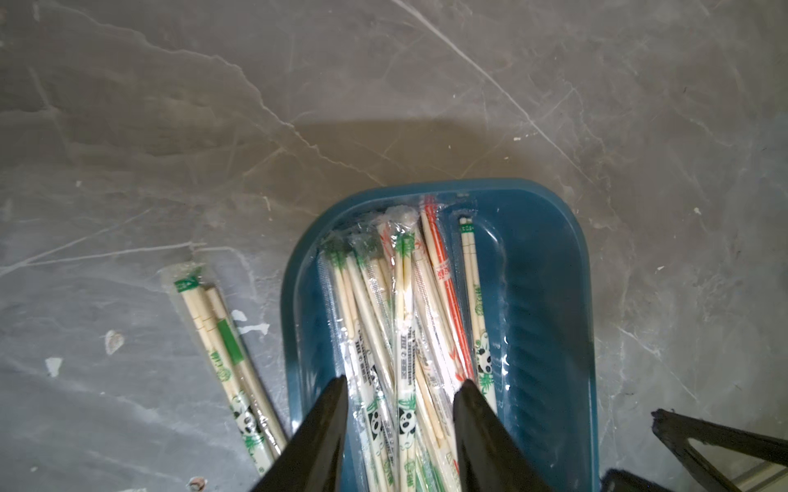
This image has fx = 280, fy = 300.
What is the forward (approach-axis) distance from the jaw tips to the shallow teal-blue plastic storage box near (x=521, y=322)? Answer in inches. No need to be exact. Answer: approx. 4 in
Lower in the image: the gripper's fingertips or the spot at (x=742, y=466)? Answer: the spot at (x=742, y=466)
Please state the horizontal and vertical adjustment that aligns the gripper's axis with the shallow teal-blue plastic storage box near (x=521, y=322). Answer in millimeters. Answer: right by 93 mm / down by 54 mm
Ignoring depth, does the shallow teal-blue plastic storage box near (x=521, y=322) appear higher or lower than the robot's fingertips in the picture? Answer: higher
